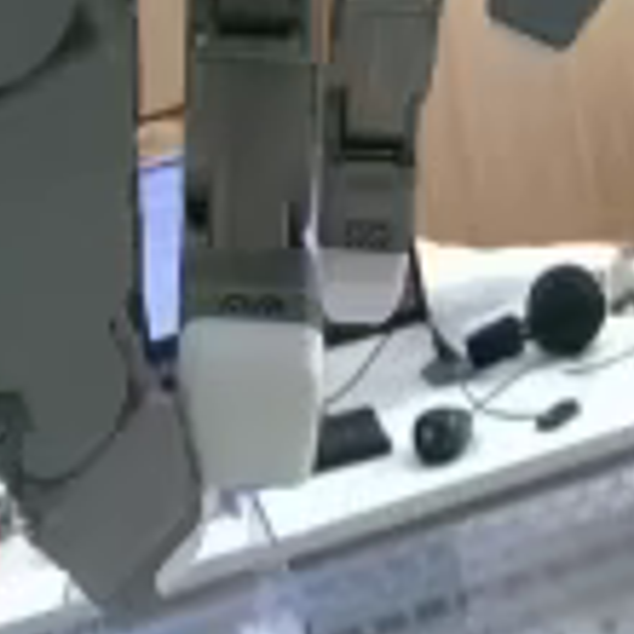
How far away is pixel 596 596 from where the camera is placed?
1.381 feet

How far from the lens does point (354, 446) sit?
96.2 cm

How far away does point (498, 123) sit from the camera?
109.65 inches

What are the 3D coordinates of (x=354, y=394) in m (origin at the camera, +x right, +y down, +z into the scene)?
(0.056, 0.092, 1.290)

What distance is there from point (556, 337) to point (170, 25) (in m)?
1.910

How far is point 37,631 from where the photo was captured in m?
0.731

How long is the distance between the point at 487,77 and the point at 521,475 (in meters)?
2.103

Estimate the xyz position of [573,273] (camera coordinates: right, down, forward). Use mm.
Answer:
(365, -49, 1193)

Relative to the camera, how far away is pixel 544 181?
284.1cm

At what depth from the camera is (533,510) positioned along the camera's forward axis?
0.529 metres

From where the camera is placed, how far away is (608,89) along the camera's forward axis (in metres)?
2.923

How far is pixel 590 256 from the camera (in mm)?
1366

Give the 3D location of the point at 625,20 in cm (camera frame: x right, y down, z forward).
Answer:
(109.7, -80.8, 293.5)

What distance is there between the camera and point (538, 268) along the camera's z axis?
1301 millimetres
